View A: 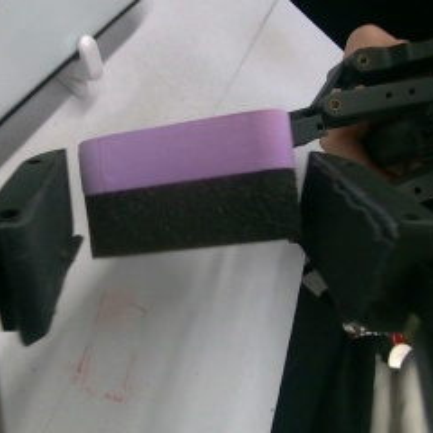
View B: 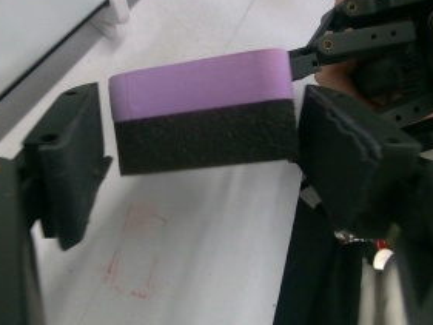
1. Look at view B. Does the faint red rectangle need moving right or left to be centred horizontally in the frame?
Right
